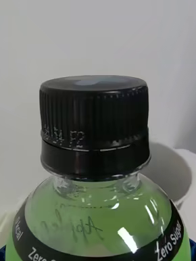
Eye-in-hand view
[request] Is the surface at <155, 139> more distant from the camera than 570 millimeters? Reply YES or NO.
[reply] YES
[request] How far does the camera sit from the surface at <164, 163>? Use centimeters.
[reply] 59.5 centimeters
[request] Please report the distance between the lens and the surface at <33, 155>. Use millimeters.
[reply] 425 millimeters
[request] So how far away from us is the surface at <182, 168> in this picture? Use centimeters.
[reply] 54.7 centimeters
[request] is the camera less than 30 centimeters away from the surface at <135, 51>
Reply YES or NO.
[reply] NO
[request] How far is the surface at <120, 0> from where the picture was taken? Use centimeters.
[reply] 45.4 centimeters
